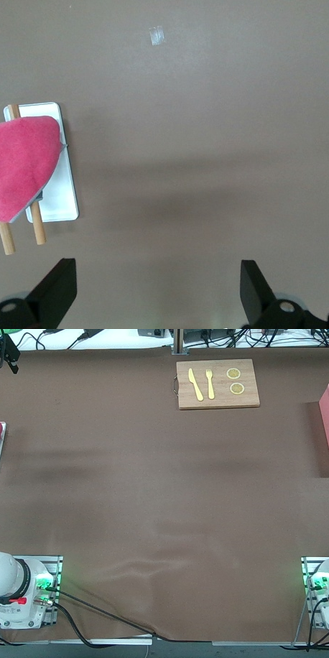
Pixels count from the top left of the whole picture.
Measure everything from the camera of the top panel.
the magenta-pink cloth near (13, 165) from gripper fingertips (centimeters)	38
